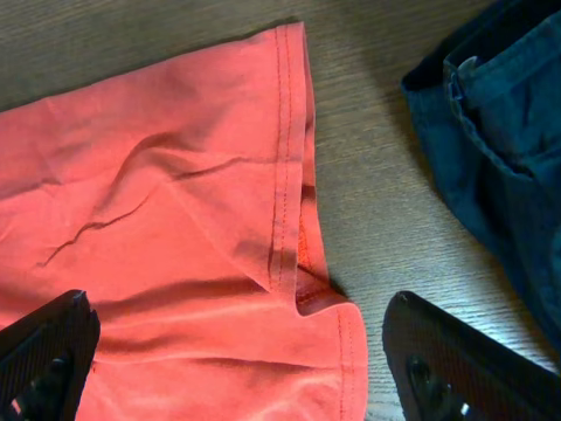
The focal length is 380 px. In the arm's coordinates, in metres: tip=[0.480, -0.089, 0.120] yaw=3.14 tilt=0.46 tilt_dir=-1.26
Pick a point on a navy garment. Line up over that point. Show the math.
Navy garment: at (511, 91)
Spot straight below the gripper: (271, 273)
Error right in the image ≈ 0.082 m
Error up in the image ≈ 0.073 m
Image right, in the arm's axes = (cos(yaw), sin(yaw)) = (cos(3.14), sin(3.14)) = (-1.000, 0.002)
Image up, in the arm's axes = (-sin(yaw), cos(yaw)) = (-0.002, -1.000)
Move = error right × image right + error up × image up = 0.082 × (-1.000, 0.002) + 0.073 × (-0.002, -1.000) = (-0.082, -0.073) m
Target = tip + move = (0.480, -0.089) + (-0.082, -0.073) = (0.398, -0.162) m
Distance to move = √((-0.082)² + (-0.073)²) = 0.110 m
Lined up to begin with (within 0.02 m)? 0.110 ≥ 0.02, so no
